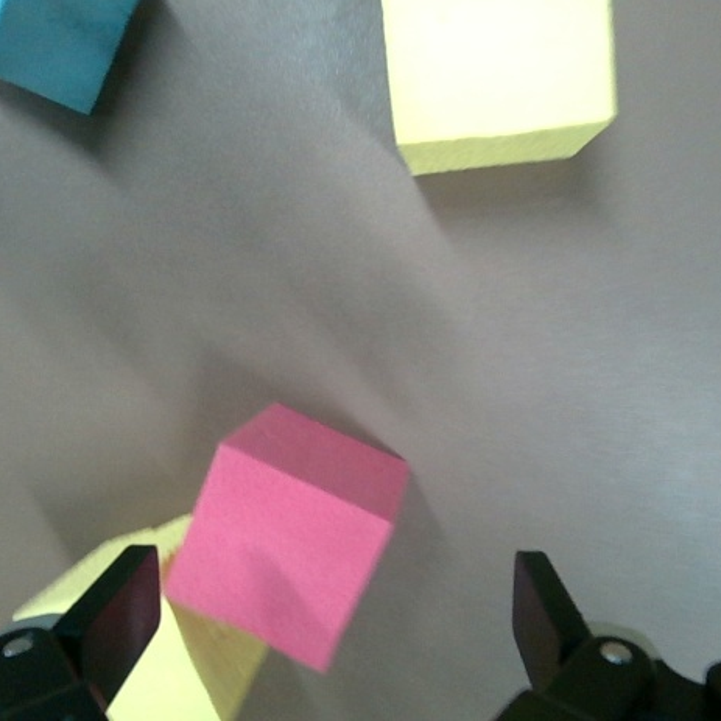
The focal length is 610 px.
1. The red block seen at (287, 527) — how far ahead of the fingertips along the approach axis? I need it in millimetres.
26 mm.
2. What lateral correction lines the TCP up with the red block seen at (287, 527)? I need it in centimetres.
Estimate: 1.8 cm to the left.
